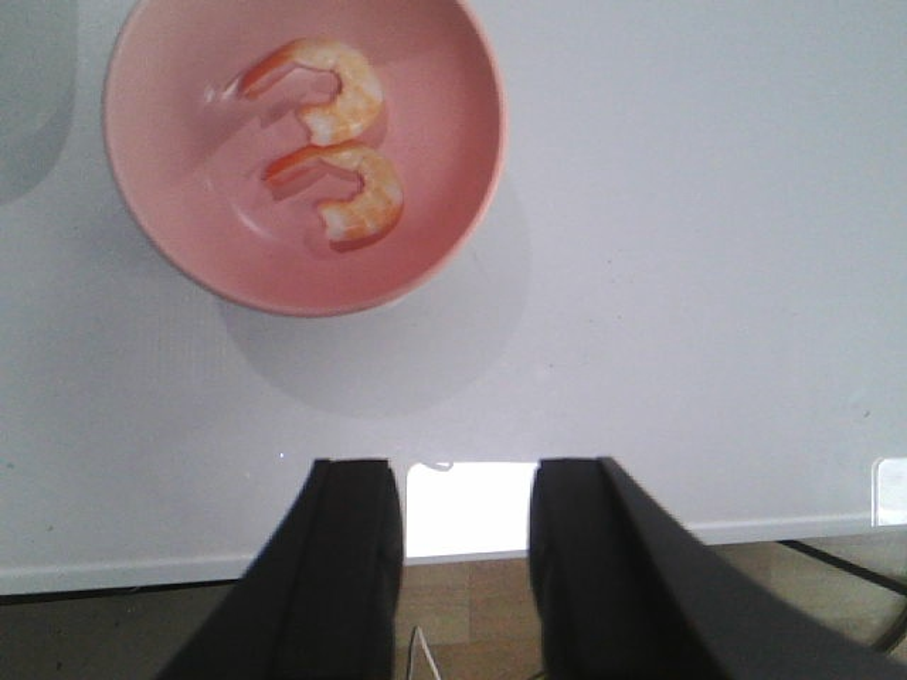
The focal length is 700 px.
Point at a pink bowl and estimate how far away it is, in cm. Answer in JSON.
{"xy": [190, 148], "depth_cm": 27.3}
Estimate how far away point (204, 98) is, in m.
0.276
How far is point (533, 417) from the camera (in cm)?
31.4
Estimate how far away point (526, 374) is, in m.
0.314
